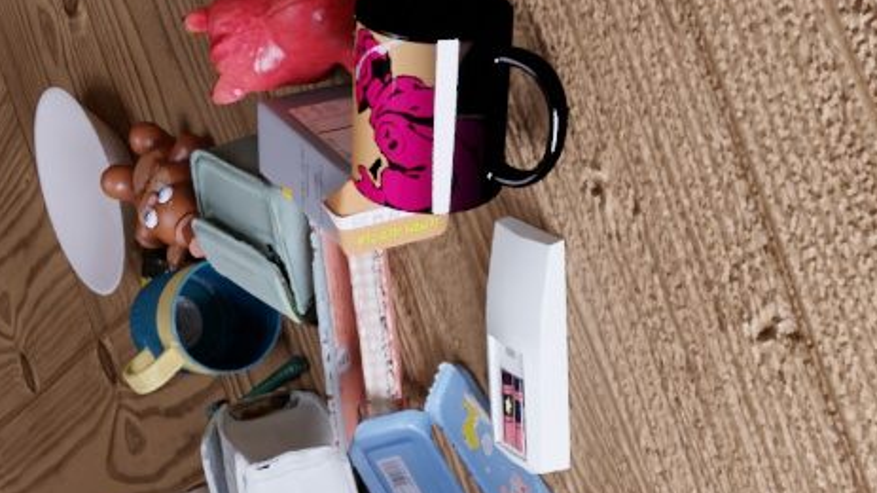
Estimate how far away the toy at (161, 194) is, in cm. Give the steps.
Endpoints: (167, 130), (167, 264)
True span ≈ 9.7 cm
Span in pixels = 264 − 130 = 134 px
Focal length ≈ 1740 px
Distance = focal length × true span ÷ span in pixels = 1740 × 9.7 ÷ 134 = 126.0 cm
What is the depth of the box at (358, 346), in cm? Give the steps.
Endpoints: (327, 231), (347, 439)
True span ≈ 13.2 cm
Span in pixels = √((347 − 327)² + (439 − 231)²) = 209 px
Distance = focal length × true span ÷ span in pixels = 1740 × 13.2 ÷ 209 = 109.9 cm
